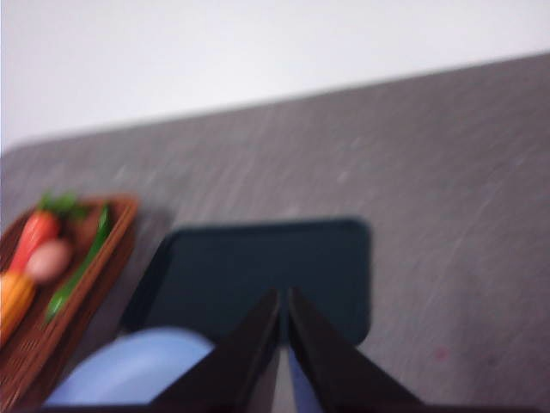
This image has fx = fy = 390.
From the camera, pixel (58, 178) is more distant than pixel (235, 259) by 28.9 cm.
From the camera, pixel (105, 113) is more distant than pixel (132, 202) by 35.4 cm.
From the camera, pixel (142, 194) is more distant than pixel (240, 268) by 18.0 cm.
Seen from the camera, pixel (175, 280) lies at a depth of 45.6 cm.
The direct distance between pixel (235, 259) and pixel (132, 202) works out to 15.7 cm.
